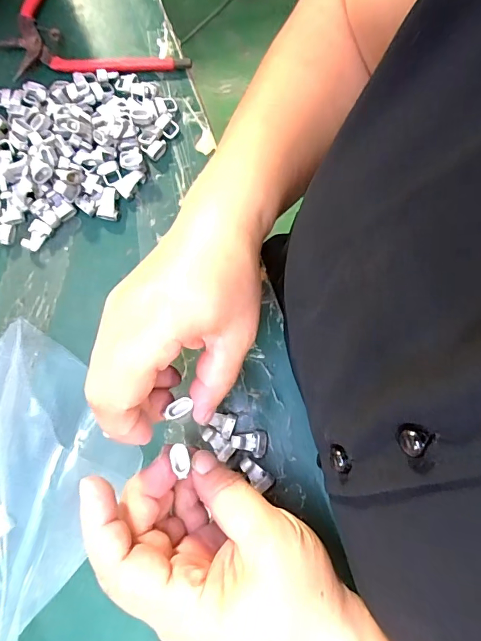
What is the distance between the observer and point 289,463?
0.269m

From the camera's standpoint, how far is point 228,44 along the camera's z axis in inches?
48.94

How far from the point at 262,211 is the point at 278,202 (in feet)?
0.042

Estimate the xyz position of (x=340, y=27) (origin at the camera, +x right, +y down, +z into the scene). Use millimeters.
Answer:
(60, -176, 240)

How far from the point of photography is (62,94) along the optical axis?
0.307 m

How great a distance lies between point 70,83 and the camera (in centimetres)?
30.9

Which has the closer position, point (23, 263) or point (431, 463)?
point (431, 463)

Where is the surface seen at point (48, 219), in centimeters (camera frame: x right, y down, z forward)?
(-13.6, -7.2, 29.8)

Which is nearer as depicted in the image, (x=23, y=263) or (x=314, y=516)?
(x=314, y=516)

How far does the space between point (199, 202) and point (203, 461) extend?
13.5 cm

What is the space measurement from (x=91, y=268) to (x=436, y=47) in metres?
0.242

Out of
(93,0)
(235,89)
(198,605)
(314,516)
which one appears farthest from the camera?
(235,89)

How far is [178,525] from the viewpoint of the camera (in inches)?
8.39

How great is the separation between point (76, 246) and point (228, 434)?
0.560ft

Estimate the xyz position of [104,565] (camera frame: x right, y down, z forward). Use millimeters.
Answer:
(-54, 98, 169)

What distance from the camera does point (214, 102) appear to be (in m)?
1.146

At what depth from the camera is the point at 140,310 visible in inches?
6.98

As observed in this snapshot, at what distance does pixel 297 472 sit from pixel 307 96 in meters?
0.233

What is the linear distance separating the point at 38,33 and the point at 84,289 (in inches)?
8.31

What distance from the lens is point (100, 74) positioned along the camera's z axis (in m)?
0.313

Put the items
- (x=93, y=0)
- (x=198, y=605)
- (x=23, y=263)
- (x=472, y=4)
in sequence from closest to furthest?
(x=472, y=4) → (x=198, y=605) → (x=23, y=263) → (x=93, y=0)

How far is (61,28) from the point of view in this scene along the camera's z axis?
0.330m
